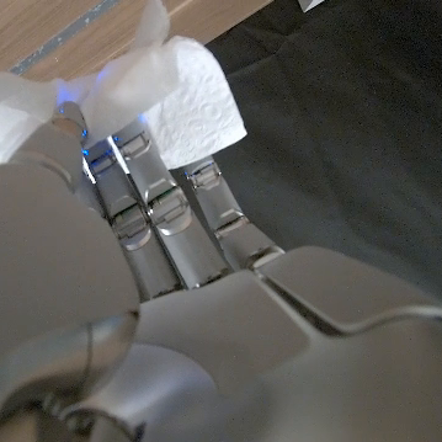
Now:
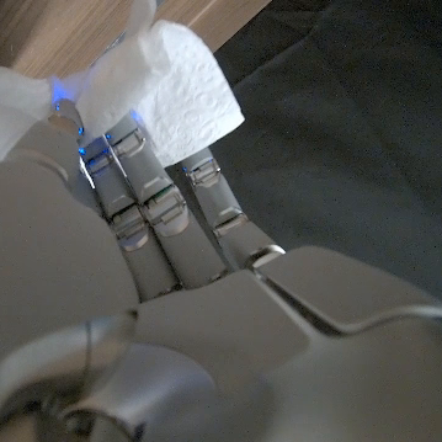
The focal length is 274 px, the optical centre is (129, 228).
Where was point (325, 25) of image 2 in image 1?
[290, 48]
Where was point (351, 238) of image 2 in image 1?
[287, 240]
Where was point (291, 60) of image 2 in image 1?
[258, 73]
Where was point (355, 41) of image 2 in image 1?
[312, 67]
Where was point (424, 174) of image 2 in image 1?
[351, 193]
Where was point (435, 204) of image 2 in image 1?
[356, 221]
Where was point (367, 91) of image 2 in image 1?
[316, 113]
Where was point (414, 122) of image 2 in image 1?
[349, 147]
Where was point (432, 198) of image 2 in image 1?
[354, 215]
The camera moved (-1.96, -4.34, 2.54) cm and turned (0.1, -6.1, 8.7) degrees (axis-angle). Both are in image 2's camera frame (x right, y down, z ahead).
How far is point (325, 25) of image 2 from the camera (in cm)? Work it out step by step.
In image 1: (290, 48)
Lens distortion: small, but non-square pixels can throw off triangulation
Estimated depth ≈ 43.0 cm
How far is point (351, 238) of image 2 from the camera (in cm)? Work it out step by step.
In image 1: (287, 240)
Lens distortion: small
Without the rotation = (287, 240) rotated by (-0.1, 6.1, -8.7) degrees = (329, 213)
Parallax in y = 213 - 238 = -25 px
Pixels from centre = 213 - 228 = -15 px
Depth = (focal length * move down - pixels from centre * move ahead) / parallax = (274 * (-4.34) - (-15) * 2.54) / (-25) = (-1189.16 - (-38.1)) / (-25) = -1151.06 / (-25) = 46.0 cm
